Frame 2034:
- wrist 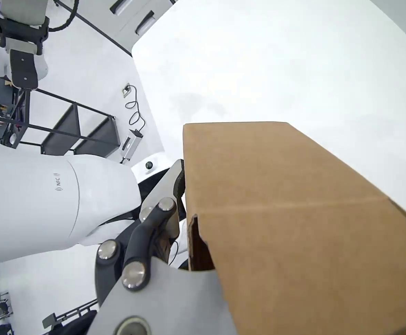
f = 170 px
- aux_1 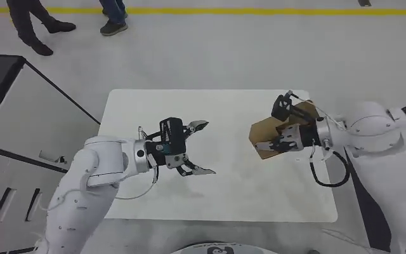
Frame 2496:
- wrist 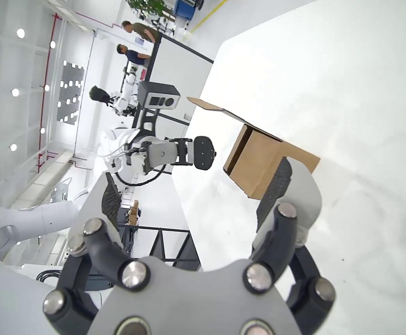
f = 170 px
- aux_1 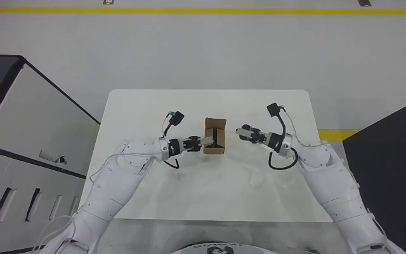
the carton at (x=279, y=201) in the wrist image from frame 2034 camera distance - 6.9 cm
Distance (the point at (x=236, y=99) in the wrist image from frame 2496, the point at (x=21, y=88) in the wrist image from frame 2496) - 597.9 cm
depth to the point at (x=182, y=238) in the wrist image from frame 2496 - 193.4 cm
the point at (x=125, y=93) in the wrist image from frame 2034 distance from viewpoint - 156.4 cm
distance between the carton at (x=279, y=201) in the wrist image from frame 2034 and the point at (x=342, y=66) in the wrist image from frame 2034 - 41.9 cm
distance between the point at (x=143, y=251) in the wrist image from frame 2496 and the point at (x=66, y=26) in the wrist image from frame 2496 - 619.0 cm
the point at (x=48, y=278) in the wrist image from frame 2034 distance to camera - 179.7 cm
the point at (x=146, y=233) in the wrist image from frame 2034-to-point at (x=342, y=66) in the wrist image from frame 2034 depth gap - 24.1 cm
